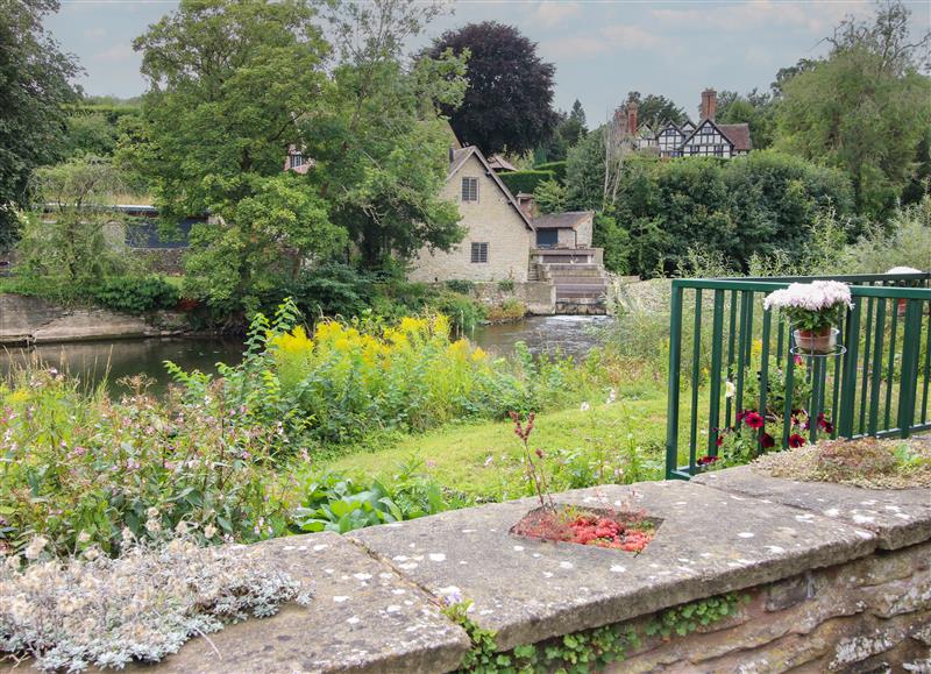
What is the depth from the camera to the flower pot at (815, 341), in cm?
401.2
